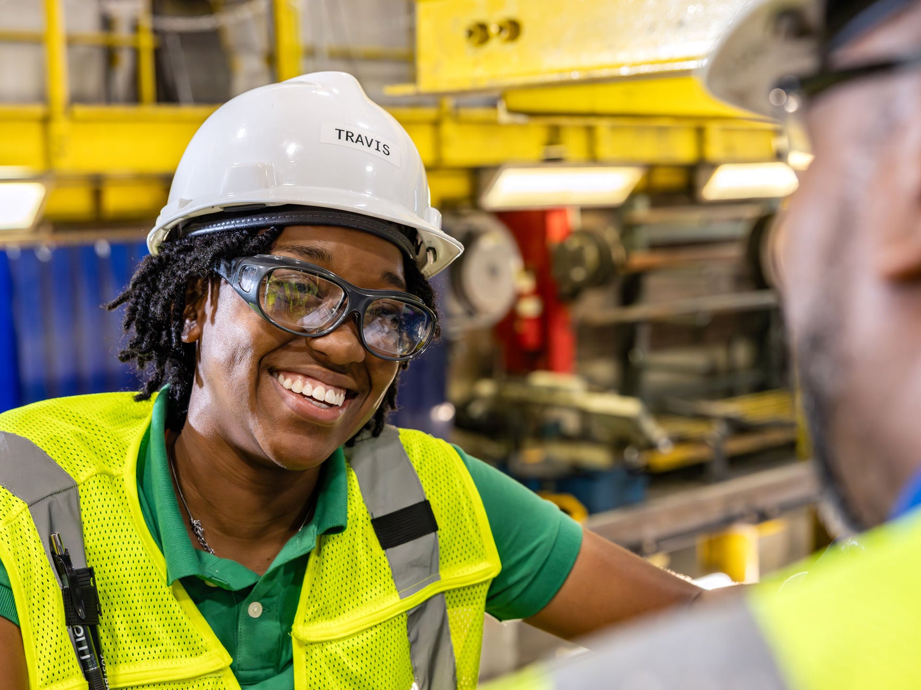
**Question:** Depth estimate for the safety glasses at column 330, row 303, please. (in cm) No need to be exact.
**Answer:** Around 115 centimeters.

**Question:** Judge whether the point at column 249, row 424 lies more than 200 centimeters away from the camera. Yes or no?
**Answer:** No.

**Question:** Is the white hard hat at column 307, row 165 at less than 51 centimeters from the camera? Yes or no?
**Answer:** No.

**Question:** Please compare the point at column 883, row 355 and the point at column 331, row 216 and say which is nearer to the camera.
**Answer:** The point at column 883, row 355.

**Question:** What's the distance from my viewpoint to the silver necklace chain? (in cm) No need to be exact.
**Answer:** Around 119 centimeters.

**Question:** What is the depth value of the clear lens at column 299, row 300? (in cm) No need to be exact.
**Answer:** Around 115 centimeters.

**Question:** In this photo, does the point at column 96, row 585 lie less than 52 centimeters from the point the shot was taken from? Yes or no?
**Answer:** No.

